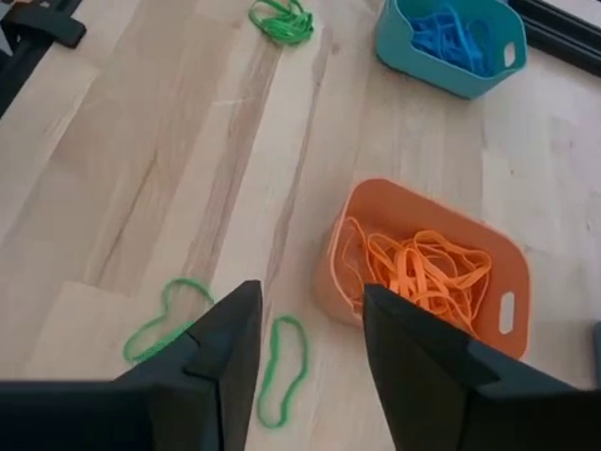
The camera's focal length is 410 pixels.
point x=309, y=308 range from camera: 31 centimetres
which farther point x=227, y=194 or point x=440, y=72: point x=440, y=72
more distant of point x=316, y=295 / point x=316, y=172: point x=316, y=172
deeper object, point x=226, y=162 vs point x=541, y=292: point x=541, y=292
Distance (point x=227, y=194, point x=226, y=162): 3 centimetres
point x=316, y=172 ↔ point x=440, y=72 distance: 19 centimetres
